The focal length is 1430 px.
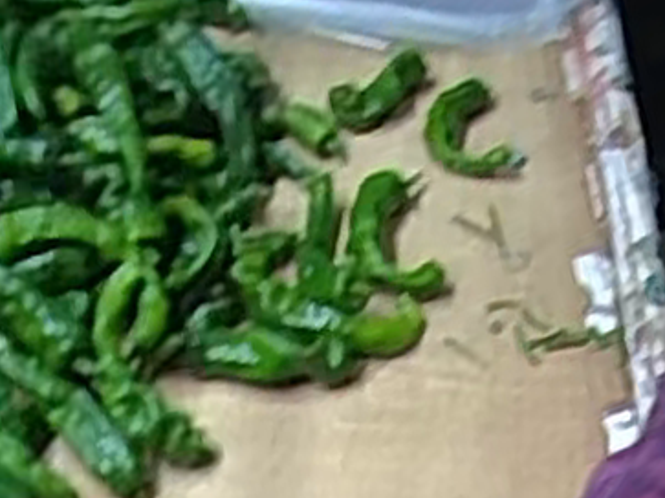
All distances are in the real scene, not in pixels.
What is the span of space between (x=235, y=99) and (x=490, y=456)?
303mm

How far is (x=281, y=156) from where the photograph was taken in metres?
0.879

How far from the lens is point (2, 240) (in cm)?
74.7

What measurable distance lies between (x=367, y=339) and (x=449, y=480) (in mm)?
99

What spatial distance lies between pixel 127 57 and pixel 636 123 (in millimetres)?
311

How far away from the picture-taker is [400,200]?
2.749 ft

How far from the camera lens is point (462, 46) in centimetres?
98.5

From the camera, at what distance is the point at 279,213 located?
834 mm

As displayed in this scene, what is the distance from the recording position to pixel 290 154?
0.885 m

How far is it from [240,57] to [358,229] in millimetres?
191

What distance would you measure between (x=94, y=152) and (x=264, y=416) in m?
0.179

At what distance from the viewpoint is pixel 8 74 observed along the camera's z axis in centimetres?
80.9

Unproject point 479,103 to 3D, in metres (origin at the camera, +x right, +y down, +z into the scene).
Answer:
(0.094, -0.092, 0.915)

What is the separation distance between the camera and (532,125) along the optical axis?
2.969 ft

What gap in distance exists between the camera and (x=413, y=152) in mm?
921

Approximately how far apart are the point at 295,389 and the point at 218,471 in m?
0.065

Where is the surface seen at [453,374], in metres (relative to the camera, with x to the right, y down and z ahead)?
(0.063, 0.065, 0.742)

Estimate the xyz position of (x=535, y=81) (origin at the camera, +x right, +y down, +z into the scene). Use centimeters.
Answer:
(13.5, -11.1, 95.1)
